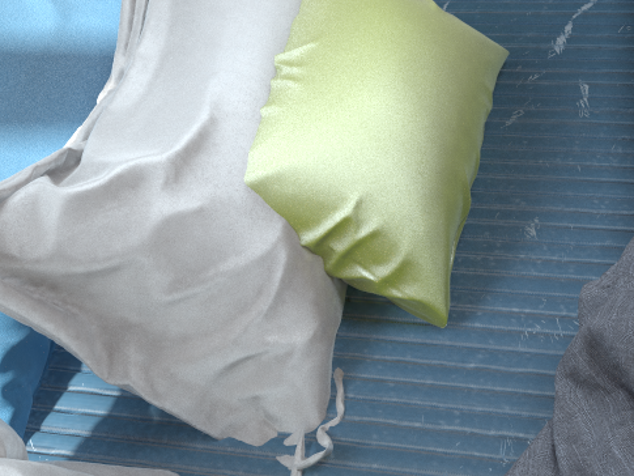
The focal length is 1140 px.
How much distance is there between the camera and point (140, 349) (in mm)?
1261

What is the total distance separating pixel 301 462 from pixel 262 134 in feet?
1.17

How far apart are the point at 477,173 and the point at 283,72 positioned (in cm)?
30

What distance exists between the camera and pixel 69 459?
1.32m

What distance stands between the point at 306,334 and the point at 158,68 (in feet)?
1.22

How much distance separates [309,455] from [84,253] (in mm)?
321

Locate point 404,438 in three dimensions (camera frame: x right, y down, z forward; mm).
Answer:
(94, 209, 1254)

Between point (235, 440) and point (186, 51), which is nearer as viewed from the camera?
point (235, 440)

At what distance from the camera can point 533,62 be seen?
1608 millimetres

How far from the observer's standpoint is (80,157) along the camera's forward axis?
1.33m

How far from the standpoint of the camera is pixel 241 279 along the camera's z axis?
4.13ft

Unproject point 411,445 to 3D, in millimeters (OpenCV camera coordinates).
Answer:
(100, 214, 1249)

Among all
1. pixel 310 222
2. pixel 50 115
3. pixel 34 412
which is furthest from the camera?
pixel 50 115

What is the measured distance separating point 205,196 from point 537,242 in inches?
16.4

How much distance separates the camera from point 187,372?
1263mm

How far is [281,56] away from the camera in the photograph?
1389 mm

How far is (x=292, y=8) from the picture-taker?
1466 millimetres

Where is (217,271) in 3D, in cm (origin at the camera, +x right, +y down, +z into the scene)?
(-11, 3, 125)

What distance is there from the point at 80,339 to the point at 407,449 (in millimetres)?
359

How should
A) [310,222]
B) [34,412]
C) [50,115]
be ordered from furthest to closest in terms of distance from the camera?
1. [50,115]
2. [34,412]
3. [310,222]

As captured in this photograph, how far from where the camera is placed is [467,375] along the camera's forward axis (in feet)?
4.23

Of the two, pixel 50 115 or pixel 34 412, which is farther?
pixel 50 115
